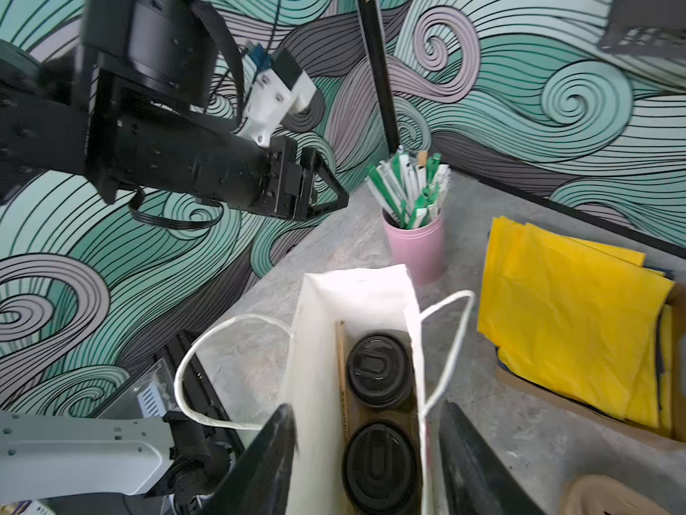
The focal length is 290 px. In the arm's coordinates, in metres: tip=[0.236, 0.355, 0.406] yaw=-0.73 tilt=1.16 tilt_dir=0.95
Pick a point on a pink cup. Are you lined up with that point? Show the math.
Pink cup: pixel (418, 245)
Where the gripper would land if lowered straight down: (433, 484)
Gap right in the image ~ 0.029 m, ignoring height (the point only appears left of the landing spot because of the viewpoint)
Gap up in the image ~ 0.298 m
Image right, in the arm's axes = (cos(yaw), sin(yaw)) = (cos(-0.73), sin(-0.73)) = (0.745, -0.667)
Image up, in the arm's axes = (-sin(yaw), cos(yaw)) = (0.667, 0.745)
Move = gap right * image right + gap up * image up = 0.029 * (0.745, -0.667) + 0.298 * (0.667, 0.745) = (0.220, 0.203) m
Target = tip + move = (0.236, 0.355) + (0.220, 0.203) = (0.456, 0.558) m
Length of the move = sqrt(0.220**2 + 0.203**2) = 0.299 m
Lined up (within 0.02 m)? 0.299 >= 0.02, so no
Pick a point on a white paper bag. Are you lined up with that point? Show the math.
White paper bag: pixel (369, 297)
Where the gripper would land if lowered straight down: (433, 484)
Gap right in the image ~ -0.037 m
Gap up in the image ~ 0.157 m
Image right, in the arm's axes = (cos(yaw), sin(yaw)) = (cos(-0.73), sin(-0.73)) = (0.745, -0.667)
Image up, in the arm's axes = (-sin(yaw), cos(yaw)) = (0.667, 0.745)
Move = gap right * image right + gap up * image up = -0.037 * (0.745, -0.667) + 0.157 * (0.667, 0.745) = (0.077, 0.142) m
Target = tip + move = (0.236, 0.355) + (0.077, 0.142) = (0.313, 0.497) m
Length of the move = sqrt(0.077**2 + 0.142**2) = 0.162 m
Lined up (within 0.02 m)? 0.162 >= 0.02, so no
